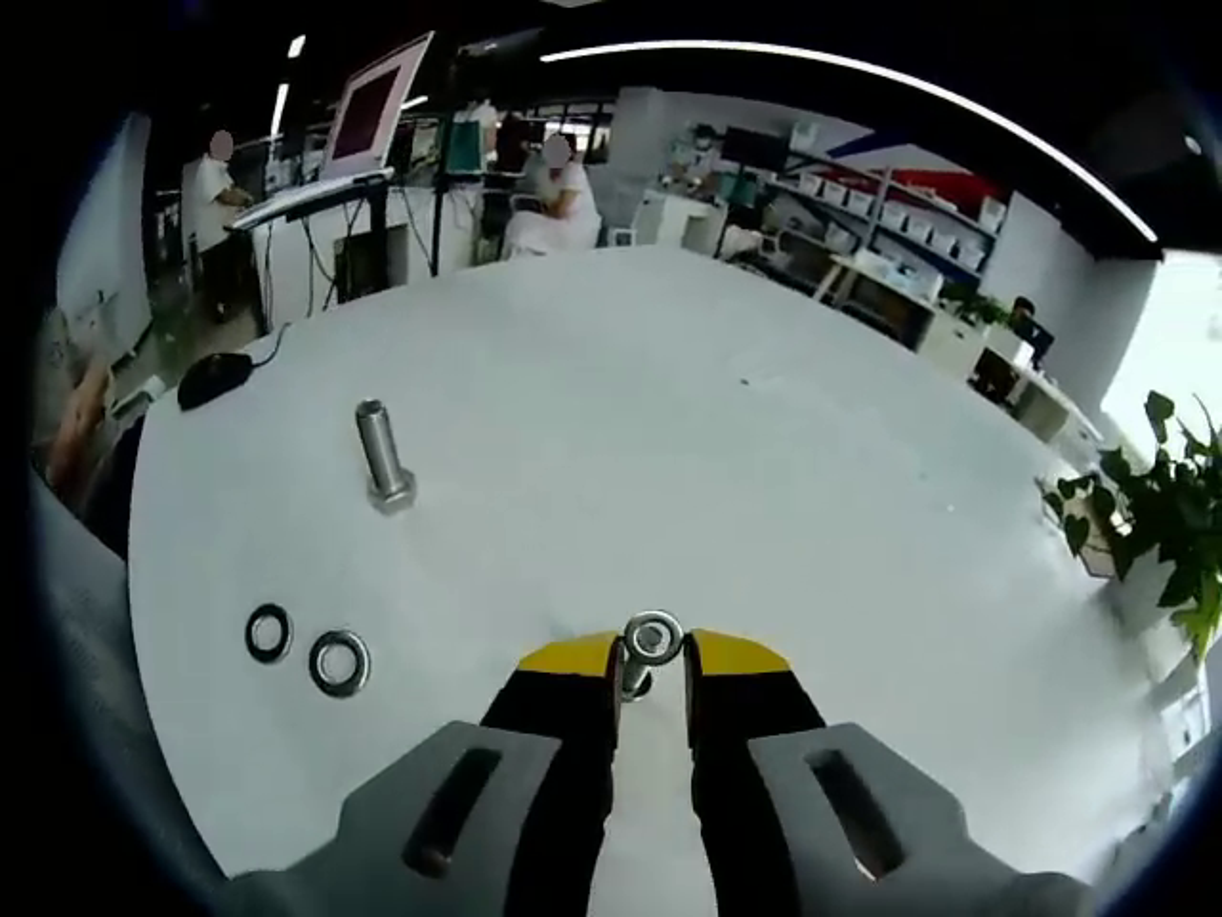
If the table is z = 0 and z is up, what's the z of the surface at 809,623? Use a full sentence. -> Measured up from the table, the surface at 809,623 is at 0.0 cm.
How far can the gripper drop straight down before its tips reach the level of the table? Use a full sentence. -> The fingertips are 6.7 cm off the table.
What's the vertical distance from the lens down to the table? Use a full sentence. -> The lens's height over the table is 18.8 cm.
